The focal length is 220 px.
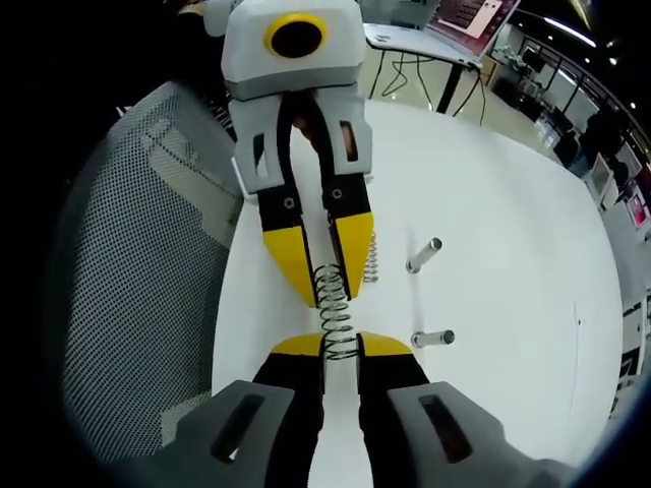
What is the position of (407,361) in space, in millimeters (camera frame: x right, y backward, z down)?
(30, -74, 49)

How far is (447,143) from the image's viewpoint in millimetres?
333

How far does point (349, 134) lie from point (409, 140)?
26.6 centimetres

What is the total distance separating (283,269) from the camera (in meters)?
0.112

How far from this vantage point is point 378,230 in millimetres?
240

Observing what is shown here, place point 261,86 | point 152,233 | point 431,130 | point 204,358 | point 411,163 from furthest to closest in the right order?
1. point 431,130
2. point 411,163
3. point 204,358
4. point 152,233
5. point 261,86

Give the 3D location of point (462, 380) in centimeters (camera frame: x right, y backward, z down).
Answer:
(13.6, -16.1, 14.8)

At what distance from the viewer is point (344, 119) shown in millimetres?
111

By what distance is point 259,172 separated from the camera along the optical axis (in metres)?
0.112

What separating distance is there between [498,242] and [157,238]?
16.25 inches

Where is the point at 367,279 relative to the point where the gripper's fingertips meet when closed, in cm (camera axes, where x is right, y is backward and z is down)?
(3.0, -8.5, -2.3)

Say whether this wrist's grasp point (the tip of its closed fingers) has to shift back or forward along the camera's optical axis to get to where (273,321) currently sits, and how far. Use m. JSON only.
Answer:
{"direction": "forward", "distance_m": 0.064}

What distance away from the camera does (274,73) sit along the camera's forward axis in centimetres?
8.1

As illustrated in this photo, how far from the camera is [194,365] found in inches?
6.71

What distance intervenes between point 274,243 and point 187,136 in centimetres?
19.0

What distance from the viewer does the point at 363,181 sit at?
116 mm

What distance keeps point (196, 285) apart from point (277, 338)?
0.107 meters

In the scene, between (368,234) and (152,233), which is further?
(152,233)

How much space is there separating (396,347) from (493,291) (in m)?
0.208

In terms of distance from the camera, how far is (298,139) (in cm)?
31.1

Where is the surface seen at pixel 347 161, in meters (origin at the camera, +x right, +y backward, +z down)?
(0.007, -0.114, -0.044)

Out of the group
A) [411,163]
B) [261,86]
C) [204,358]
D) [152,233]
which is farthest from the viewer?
[411,163]

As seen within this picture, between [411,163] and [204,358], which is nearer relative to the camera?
[204,358]

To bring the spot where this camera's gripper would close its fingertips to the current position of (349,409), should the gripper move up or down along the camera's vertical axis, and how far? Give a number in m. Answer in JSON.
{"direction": "down", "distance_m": 0.093}

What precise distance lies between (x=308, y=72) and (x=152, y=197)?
0.180m

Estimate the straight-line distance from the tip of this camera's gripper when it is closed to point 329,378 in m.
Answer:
0.076
